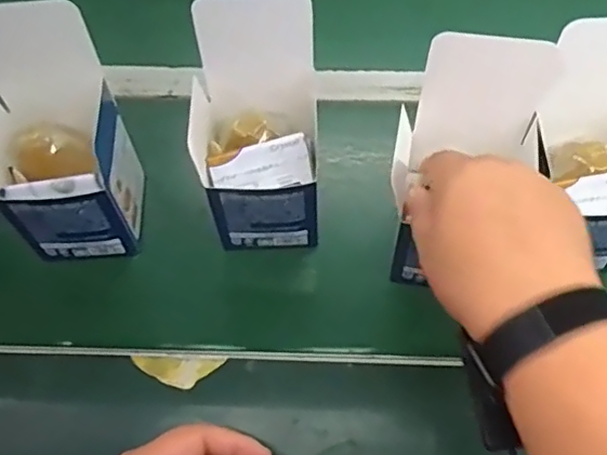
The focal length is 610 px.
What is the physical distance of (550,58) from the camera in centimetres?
39.9

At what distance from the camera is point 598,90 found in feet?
1.407

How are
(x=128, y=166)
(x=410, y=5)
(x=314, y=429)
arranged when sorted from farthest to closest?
(x=410, y=5), (x=128, y=166), (x=314, y=429)

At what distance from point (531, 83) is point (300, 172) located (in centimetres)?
17.4

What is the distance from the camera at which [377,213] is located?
0.552m

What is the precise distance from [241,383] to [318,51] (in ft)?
1.294

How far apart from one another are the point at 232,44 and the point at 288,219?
13.5 centimetres

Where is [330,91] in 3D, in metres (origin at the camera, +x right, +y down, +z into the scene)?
(0.027, -0.134, 0.605)

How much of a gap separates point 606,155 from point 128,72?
43.4 cm

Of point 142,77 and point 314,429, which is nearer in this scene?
point 314,429

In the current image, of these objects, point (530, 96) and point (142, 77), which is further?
point (142, 77)

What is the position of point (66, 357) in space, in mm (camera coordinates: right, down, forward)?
(-176, 97, 463)

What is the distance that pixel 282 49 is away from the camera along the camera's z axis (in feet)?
1.423

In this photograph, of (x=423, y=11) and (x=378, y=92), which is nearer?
(x=378, y=92)

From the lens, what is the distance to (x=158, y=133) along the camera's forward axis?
581mm

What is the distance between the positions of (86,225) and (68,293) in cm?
10.1

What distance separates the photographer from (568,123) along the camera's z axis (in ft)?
1.504

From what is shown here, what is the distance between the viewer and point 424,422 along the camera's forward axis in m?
0.436

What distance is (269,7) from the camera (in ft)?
1.341

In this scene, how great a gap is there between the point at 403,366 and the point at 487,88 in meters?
0.206

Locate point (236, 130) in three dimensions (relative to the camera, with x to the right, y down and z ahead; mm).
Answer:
(-51, -75, 478)

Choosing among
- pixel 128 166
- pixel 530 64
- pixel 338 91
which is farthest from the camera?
pixel 338 91

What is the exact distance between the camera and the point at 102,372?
1.534 feet
